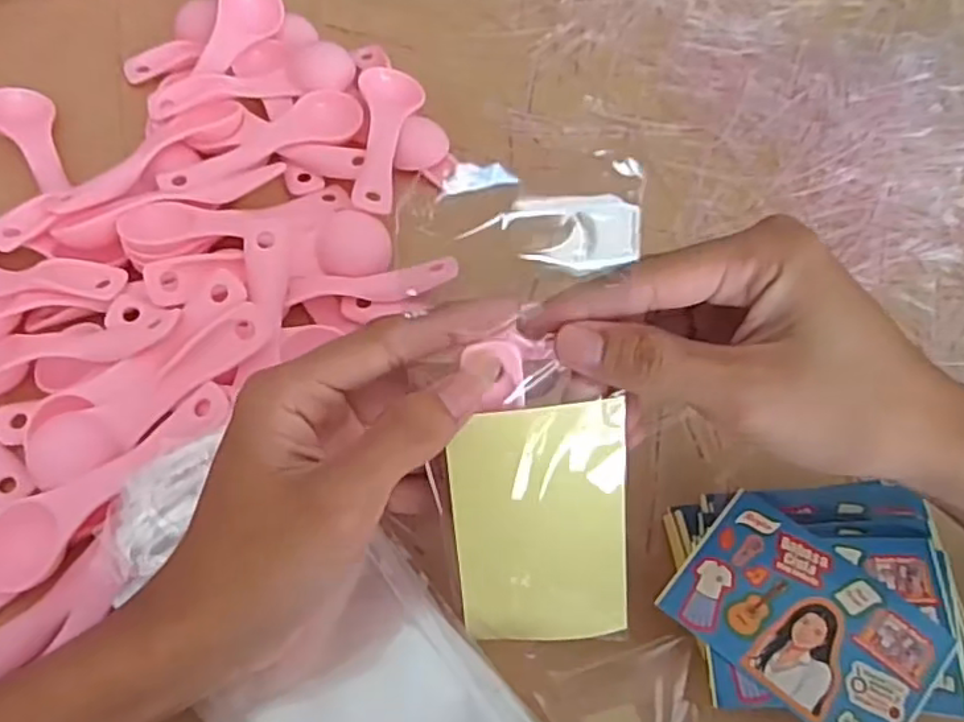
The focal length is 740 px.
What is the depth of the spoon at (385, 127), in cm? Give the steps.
Edge pixels: (392, 67), (382, 215)
Real size across the view ≈ 7.7 cm
Apparent size = √((392 - 382)² + (215 - 67)²) = 148 px
Depth = focal length × real size / apparent size = 740 × 7.7 / 148 = 38.5 cm
